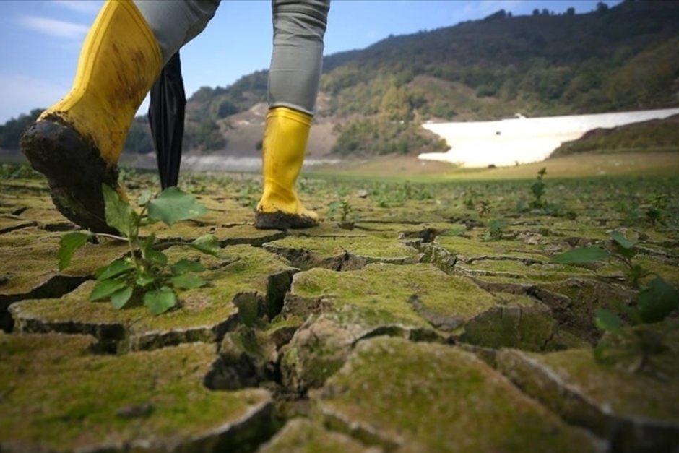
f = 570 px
Input: Where along the depth axis is the spot at (133, 79), counting from the camera, in centimeters? Just the number.
Output: 94.9
Input: Tell me the distance from the viewpoint to the yellow rubber boot at (284, 170). I need it in centimeters. Just the number.
Output: 127.4
Input: Which is the far one, the spot at (536, 386) or the spot at (149, 20)?
Output: spot at (149, 20)
Input: The spot at (155, 1) is how far from the camera, in centimeters? Just the number.
Output: 96.2
